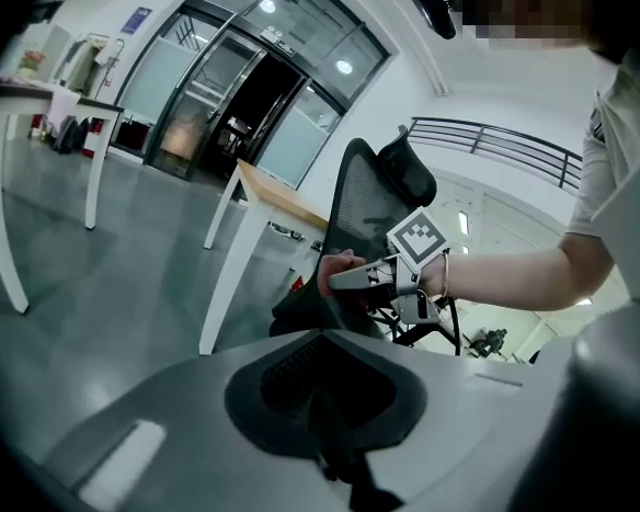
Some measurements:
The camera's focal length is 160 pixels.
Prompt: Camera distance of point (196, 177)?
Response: 7.2ft or so.

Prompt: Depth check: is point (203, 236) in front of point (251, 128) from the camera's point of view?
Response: yep

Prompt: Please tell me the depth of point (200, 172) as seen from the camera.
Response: Around 7.3ft.

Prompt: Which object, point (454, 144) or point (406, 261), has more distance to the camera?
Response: Point (454, 144) lies farther out.

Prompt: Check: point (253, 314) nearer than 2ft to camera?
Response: nope

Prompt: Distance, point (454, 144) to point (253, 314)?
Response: Straight line: 12.7ft.

